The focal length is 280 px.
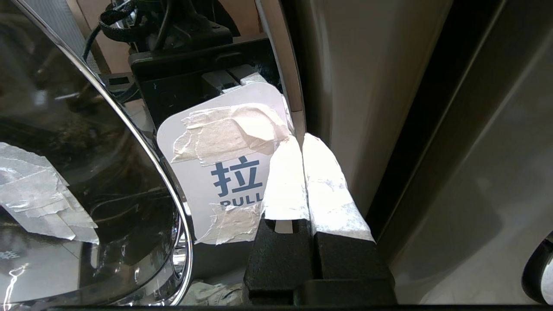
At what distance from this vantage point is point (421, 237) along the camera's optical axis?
0.234m

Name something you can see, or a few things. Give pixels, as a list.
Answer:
- white pull label (224,172)

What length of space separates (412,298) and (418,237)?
0.117 meters

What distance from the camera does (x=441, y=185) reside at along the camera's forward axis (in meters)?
0.189

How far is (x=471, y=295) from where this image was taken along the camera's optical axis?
279 mm

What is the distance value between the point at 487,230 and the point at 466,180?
2.45 inches

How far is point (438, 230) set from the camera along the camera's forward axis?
22.3 centimetres

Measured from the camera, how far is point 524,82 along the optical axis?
12.9 centimetres

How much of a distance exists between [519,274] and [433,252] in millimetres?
74

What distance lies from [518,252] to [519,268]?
26 mm

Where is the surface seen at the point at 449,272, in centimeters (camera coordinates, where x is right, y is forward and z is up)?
(16.2, 25.9, -10.8)

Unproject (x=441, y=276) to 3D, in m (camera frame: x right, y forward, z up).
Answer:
(0.159, 0.267, -0.115)

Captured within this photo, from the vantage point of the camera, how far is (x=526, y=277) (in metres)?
0.239

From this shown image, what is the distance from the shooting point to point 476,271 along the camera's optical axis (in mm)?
248

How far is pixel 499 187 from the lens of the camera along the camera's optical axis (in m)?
0.177
